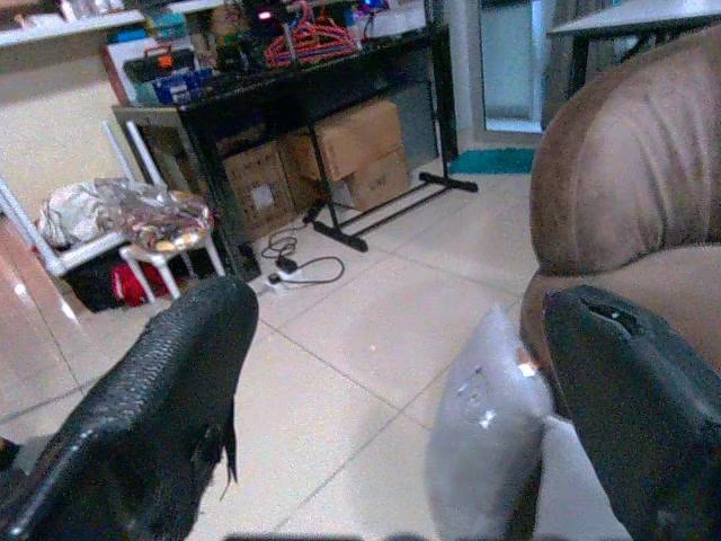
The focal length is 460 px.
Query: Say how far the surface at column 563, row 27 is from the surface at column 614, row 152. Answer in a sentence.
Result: A straight line from the surface at column 563, row 27 to the surface at column 614, row 152 would be 57.8 centimeters long.
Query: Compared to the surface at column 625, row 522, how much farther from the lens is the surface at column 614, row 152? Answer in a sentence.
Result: The surface at column 614, row 152 sits deeper in the scene than the surface at column 625, row 522, by 70.4 centimeters.
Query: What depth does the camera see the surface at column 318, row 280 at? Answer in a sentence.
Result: From the lens, the surface at column 318, row 280 is about 179.8 centimeters away.
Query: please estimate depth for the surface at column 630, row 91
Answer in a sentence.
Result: The surface at column 630, row 91 has a depth from the camera of 83.6 centimeters.
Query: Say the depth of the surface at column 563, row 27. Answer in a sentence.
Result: From the viewpoint of this photo, the surface at column 563, row 27 is 119.4 centimeters away.
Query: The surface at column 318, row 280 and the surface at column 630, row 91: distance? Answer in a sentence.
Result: The distance from the surface at column 318, row 280 to the surface at column 630, row 91 is 122.7 centimeters.
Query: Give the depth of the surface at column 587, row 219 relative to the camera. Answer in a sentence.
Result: Measured from the camera, the surface at column 587, row 219 is 81.6 centimeters away.
